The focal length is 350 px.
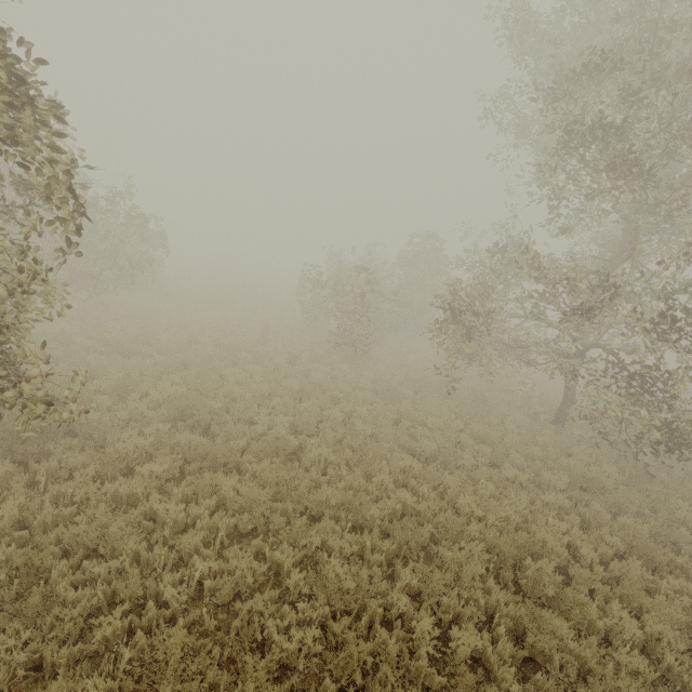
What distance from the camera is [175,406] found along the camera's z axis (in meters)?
8.77

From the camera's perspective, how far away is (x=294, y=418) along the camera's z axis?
396 inches

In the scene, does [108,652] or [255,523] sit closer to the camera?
[108,652]

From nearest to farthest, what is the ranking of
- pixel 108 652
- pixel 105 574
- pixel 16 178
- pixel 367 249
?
pixel 108 652 < pixel 105 574 < pixel 16 178 < pixel 367 249

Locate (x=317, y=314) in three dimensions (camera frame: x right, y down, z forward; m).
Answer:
(-1.69, -1.88, 20.36)

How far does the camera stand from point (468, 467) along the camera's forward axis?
9.42 meters

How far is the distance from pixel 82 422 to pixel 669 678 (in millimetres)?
11302

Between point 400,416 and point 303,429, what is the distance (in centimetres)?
349

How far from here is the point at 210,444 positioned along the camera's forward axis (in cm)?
767

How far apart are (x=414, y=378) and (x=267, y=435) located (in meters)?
7.81

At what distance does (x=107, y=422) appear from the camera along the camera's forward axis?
7.52 m

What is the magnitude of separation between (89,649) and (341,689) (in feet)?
9.83

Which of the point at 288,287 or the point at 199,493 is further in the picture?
the point at 288,287

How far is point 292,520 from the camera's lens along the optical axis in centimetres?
629

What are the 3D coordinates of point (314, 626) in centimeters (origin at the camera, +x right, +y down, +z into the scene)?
(-41, 362, 447)

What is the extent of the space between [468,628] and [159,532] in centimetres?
494

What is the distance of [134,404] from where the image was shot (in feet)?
28.0

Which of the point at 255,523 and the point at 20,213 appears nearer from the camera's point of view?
the point at 255,523

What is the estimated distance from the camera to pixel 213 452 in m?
7.24

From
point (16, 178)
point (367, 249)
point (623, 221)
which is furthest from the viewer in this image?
point (367, 249)

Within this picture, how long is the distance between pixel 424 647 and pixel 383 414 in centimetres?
729
